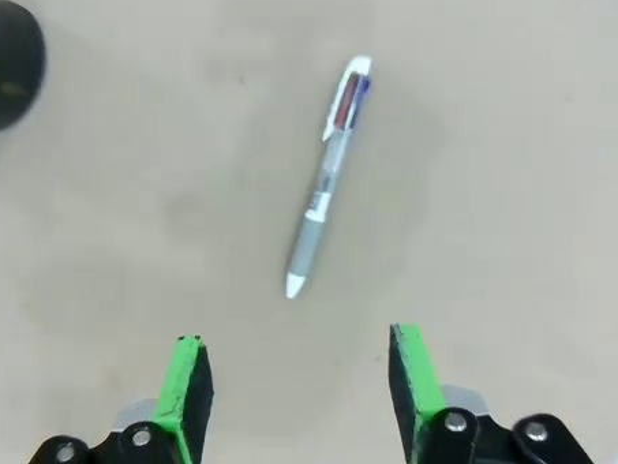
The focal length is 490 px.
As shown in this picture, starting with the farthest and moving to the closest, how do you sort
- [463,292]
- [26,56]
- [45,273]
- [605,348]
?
[605,348], [463,292], [45,273], [26,56]

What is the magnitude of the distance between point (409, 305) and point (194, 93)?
18.2cm

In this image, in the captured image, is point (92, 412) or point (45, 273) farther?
point (92, 412)

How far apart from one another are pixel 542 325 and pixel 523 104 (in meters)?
0.16

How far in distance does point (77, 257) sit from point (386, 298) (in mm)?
193

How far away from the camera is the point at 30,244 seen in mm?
272

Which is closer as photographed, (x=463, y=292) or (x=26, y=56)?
(x=26, y=56)

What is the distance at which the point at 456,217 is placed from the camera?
0.956ft

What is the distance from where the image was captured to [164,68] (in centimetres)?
25.0

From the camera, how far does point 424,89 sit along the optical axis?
26.6 cm

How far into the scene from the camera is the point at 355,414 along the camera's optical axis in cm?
33.1

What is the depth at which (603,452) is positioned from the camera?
0.38 metres

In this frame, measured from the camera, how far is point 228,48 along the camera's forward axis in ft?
0.82

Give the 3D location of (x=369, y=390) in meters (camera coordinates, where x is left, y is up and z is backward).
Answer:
(-0.042, -0.109, -0.326)

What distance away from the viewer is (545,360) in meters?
0.33

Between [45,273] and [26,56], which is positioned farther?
[45,273]

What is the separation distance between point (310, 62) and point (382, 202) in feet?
0.29

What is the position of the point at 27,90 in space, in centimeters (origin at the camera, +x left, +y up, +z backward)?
(15.2, 7.8, -23.2)

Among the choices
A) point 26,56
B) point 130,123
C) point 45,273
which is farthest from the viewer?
point 45,273

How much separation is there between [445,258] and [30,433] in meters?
0.33

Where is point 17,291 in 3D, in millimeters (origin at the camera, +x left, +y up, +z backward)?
(189, -38, -281)

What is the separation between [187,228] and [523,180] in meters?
0.20

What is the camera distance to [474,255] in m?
0.30
